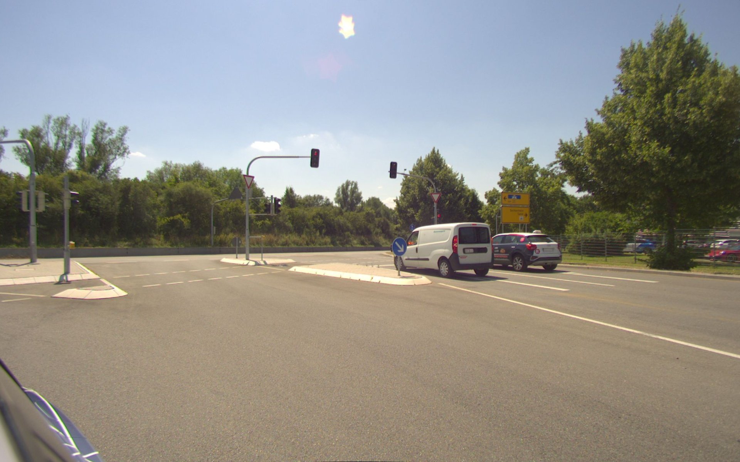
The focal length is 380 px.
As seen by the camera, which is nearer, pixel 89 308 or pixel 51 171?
pixel 89 308

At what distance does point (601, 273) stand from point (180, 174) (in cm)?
5699

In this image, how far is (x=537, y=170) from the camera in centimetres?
2686

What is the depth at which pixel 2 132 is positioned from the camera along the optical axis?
39.0 m

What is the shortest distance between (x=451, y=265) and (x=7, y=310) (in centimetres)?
1117

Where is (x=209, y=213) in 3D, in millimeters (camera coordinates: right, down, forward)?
(-19224, -1910, 47918)

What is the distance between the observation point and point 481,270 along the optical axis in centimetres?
1358

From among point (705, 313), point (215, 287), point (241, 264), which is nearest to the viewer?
point (705, 313)

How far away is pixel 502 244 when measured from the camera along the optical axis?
15.8 metres

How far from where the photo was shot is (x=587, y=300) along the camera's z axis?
8185 millimetres

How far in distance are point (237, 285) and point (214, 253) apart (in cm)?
3540

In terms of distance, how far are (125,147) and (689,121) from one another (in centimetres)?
5405

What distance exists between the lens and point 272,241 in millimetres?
52765

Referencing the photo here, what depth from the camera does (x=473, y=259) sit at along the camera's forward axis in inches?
501

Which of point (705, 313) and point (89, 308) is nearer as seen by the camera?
point (705, 313)

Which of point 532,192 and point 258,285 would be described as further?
point 532,192

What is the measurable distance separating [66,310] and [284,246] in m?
46.4

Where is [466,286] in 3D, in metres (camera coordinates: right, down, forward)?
(2.85, 1.53, 10.67)

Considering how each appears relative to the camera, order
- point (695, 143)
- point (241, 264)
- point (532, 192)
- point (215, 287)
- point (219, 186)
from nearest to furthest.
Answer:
point (215, 287) → point (695, 143) → point (241, 264) → point (532, 192) → point (219, 186)

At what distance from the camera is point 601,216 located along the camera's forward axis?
34.3 m

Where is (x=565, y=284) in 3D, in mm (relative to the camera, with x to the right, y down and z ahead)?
(5478, 1454, 10487)

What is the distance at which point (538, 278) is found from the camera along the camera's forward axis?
12.3 meters

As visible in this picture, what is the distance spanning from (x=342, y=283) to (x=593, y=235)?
29.3 meters
